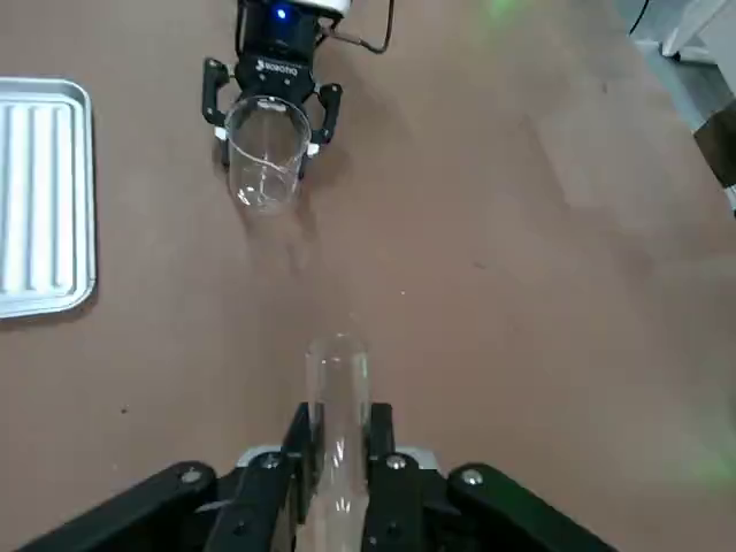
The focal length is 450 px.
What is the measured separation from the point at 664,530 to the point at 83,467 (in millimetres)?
568

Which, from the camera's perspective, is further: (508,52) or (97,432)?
(508,52)

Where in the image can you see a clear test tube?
(336, 404)

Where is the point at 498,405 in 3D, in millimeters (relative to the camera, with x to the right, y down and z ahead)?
(137, 131, 475)

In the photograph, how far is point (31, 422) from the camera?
35.5 cm

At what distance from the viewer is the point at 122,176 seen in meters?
0.456

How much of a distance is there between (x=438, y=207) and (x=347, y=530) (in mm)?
447

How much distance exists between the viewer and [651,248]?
63.5 centimetres

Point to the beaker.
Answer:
[268, 154]

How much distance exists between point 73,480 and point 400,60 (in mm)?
623

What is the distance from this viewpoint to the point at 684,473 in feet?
1.665

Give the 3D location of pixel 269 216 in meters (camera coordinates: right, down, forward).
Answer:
(-0.109, -0.071, 0.485)

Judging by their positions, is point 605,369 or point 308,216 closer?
point 308,216

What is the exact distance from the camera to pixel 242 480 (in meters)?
0.101

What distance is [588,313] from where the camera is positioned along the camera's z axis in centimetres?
55.7

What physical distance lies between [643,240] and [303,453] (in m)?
0.668

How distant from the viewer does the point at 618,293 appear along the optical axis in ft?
1.915

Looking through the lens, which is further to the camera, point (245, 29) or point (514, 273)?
point (514, 273)

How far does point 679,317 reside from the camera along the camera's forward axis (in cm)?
59.7
